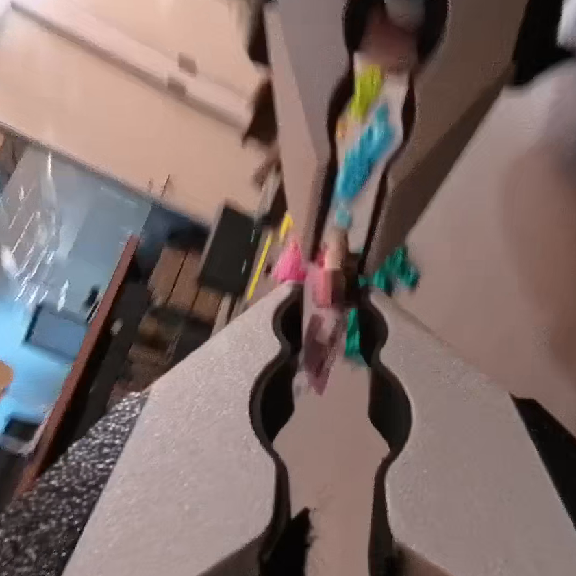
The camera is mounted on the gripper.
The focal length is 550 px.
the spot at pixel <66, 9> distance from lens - 4.667 m.
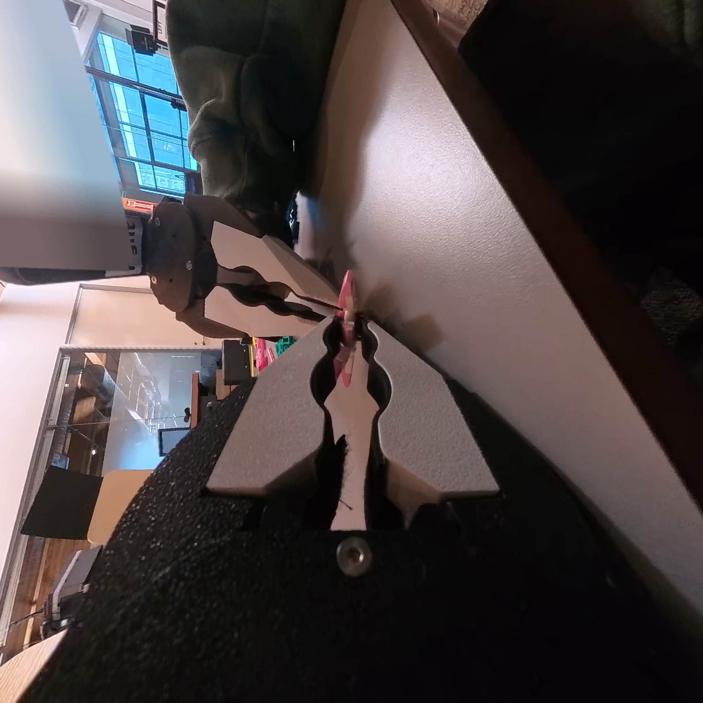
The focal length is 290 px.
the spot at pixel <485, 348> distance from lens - 0.092 m.
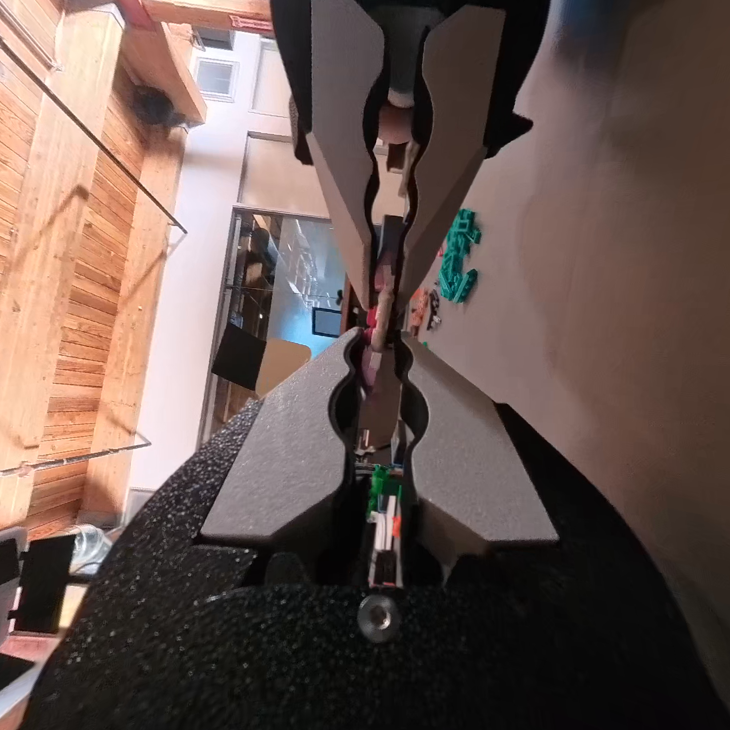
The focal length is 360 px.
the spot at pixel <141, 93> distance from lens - 3.844 m.
